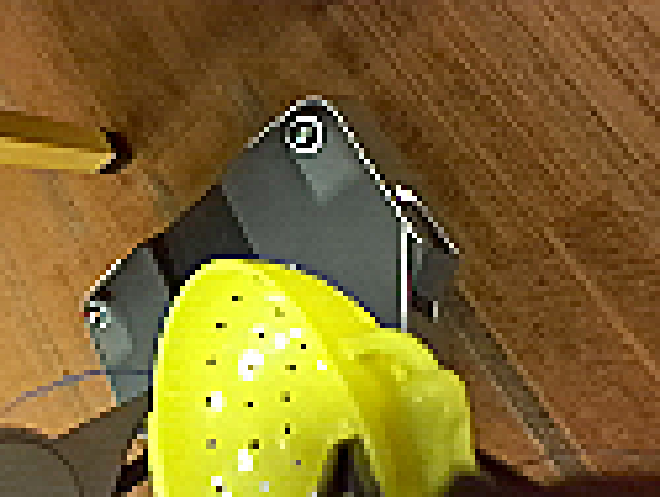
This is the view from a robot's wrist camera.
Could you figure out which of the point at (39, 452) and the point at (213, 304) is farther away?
the point at (39, 452)
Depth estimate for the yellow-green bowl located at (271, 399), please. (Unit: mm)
177 millimeters
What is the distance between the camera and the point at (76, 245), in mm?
1301 millimeters
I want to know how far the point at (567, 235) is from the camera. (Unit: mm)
812 millimeters
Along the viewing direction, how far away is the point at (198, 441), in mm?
184 millimeters
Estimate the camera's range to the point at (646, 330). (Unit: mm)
781 millimeters
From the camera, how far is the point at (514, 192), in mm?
838 millimeters
